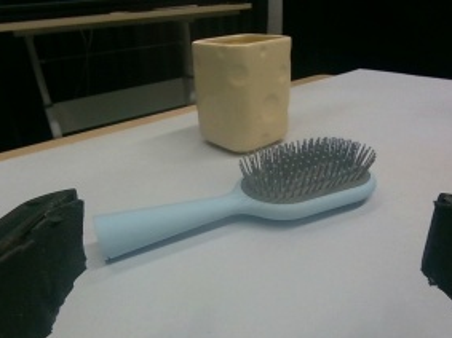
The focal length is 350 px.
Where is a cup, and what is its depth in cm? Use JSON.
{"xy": [241, 78], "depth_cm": 32.8}
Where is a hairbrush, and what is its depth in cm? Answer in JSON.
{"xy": [257, 200], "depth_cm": 25.3}
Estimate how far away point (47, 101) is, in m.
1.566
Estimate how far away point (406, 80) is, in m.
0.621
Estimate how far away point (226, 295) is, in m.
0.201
